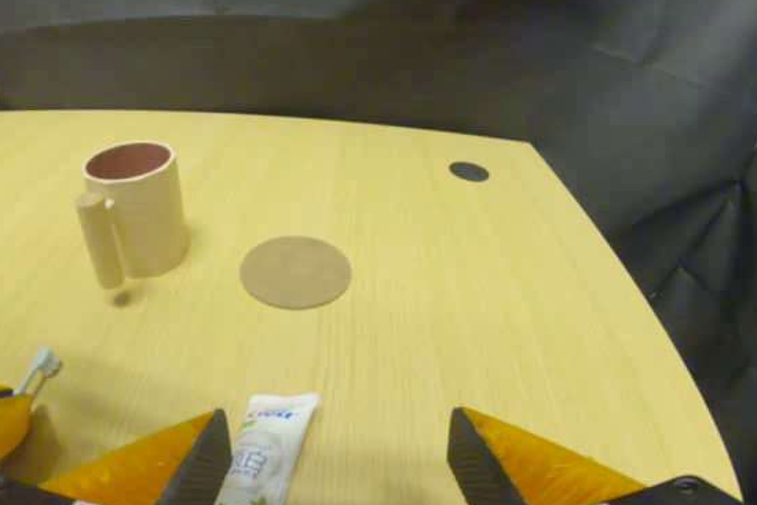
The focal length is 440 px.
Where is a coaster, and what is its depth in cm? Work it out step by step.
Location: (293, 270)
Edges: (240, 273), (350, 273)
Apparent size = 350 - 240 = 110 px
True size ≈ 9.2 cm
Distance from the camera = focal length * true size / apparent size = 440 * 9.2 / 110 = 36.8 cm
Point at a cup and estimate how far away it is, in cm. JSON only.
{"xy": [128, 208], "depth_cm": 29.9}
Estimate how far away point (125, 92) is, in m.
0.64
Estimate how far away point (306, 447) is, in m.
0.23
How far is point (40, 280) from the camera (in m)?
0.31
